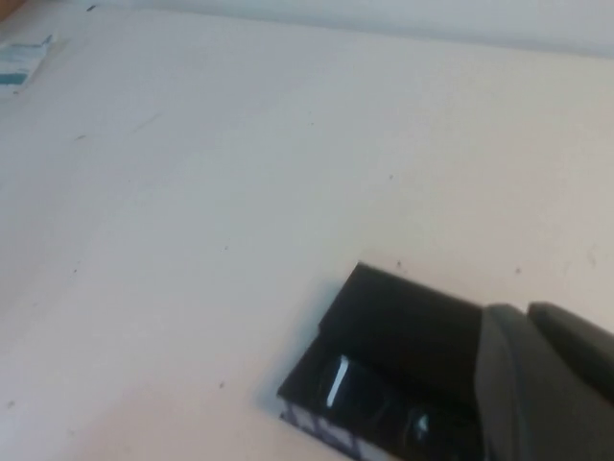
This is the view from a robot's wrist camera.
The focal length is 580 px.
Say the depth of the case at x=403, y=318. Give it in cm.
44.3 centimetres
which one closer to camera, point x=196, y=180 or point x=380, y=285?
point x=380, y=285
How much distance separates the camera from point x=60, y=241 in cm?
66.6 centimetres
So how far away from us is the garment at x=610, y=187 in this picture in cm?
no garment in view
